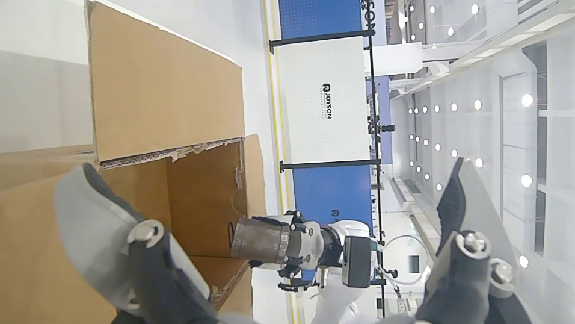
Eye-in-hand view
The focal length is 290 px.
The horizontal direction the cardboard box @ [169, 148] must move in the image to reach the hollow metal cylinder is right.
The vertical direction in the picture that takes the hollow metal cylinder to the cardboard box @ [169, 148] is up.
